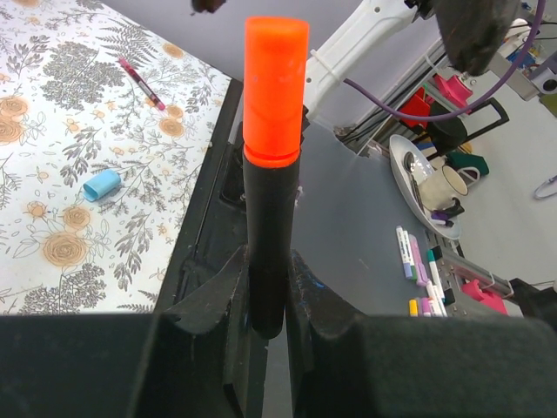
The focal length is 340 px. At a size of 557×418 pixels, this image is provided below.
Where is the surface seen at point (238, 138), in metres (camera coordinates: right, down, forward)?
(-0.057, -0.130, 0.598)

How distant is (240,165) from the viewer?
0.56 meters

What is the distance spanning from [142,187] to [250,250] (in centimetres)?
37.9

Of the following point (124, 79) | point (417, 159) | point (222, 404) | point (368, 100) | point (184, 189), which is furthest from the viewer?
point (417, 159)

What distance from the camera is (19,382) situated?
3.0 centimetres

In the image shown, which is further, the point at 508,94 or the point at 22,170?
the point at 508,94

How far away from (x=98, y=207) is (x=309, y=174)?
1.291 ft

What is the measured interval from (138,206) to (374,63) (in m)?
0.58

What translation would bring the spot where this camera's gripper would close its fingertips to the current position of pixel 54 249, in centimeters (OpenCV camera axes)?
(-22.5, 2.1, 20.2)

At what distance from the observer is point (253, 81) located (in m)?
0.08

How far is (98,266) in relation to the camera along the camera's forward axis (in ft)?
1.20

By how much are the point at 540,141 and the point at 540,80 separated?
2074 mm

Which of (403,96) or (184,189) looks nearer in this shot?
(184,189)

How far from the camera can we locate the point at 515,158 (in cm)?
240.4

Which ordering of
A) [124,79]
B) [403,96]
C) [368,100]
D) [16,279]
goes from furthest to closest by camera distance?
[368,100] → [403,96] → [124,79] → [16,279]

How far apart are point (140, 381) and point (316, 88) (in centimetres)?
47.3

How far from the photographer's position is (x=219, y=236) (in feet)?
1.56

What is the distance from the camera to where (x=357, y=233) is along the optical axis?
0.65 m

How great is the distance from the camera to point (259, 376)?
392 millimetres

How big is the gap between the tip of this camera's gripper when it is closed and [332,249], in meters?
0.45

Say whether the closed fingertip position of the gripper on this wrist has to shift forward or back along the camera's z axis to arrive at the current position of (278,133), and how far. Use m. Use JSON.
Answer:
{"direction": "back", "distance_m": 0.065}

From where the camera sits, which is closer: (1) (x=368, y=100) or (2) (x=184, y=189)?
(2) (x=184, y=189)

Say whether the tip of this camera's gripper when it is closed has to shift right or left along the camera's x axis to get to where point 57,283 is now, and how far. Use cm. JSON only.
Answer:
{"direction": "left", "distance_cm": 21.2}

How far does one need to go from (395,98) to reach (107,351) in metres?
0.82

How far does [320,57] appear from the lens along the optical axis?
0.45 metres

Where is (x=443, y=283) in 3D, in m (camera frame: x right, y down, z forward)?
(0.355, 0.147, 0.701)

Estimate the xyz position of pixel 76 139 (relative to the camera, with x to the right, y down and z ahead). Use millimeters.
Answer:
(-252, -93, 436)
